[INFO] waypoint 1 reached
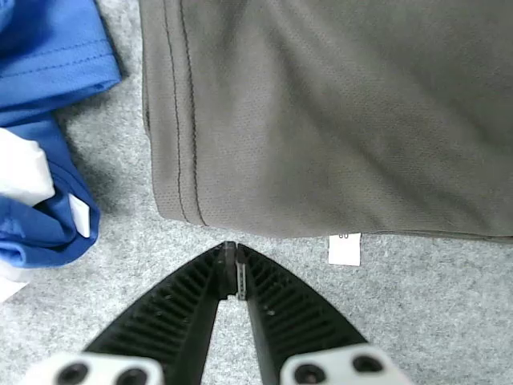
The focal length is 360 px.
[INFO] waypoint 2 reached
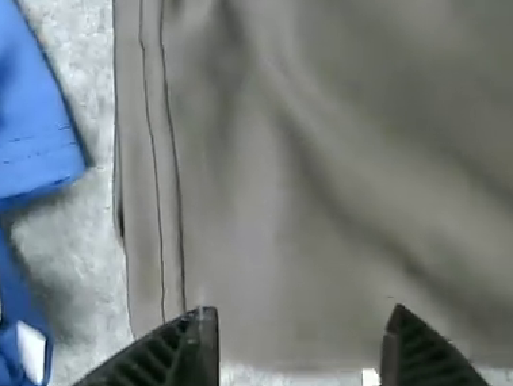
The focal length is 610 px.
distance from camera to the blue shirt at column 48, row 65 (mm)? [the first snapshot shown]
Approx. 145 millimetres
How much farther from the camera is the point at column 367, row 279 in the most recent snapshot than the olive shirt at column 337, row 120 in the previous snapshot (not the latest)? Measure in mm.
50 millimetres
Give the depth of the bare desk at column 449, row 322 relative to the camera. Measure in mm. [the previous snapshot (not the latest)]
Approx. 195 millimetres
